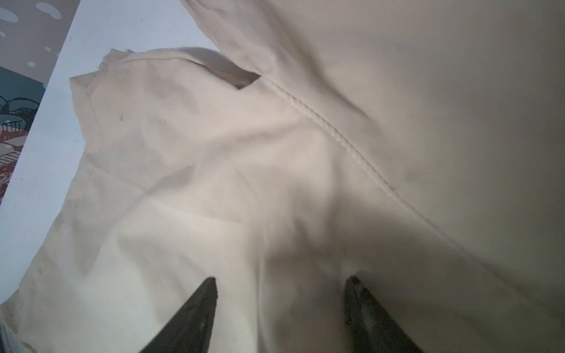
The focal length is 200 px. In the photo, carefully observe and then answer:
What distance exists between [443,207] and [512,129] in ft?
0.128

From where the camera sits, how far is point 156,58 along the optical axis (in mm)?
176

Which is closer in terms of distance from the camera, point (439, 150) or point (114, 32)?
point (439, 150)

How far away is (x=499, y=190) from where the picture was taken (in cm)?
8.0

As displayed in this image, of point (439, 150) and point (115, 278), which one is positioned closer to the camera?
point (439, 150)

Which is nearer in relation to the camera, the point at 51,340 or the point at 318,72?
the point at 318,72

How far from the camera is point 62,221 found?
0.212m

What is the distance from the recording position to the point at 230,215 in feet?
0.400

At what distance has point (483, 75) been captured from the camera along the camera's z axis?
87 millimetres

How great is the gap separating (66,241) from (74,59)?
251 millimetres

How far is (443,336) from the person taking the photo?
0.080 meters

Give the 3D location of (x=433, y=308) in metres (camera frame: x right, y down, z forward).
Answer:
(0.064, 0.053, 0.083)

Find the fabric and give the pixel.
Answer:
(213, 153)

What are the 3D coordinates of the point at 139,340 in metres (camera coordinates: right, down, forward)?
(-0.104, 0.115, 0.145)

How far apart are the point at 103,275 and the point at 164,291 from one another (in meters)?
0.074

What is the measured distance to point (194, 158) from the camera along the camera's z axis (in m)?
0.142

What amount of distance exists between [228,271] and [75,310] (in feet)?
0.580

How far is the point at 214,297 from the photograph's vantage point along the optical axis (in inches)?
3.59
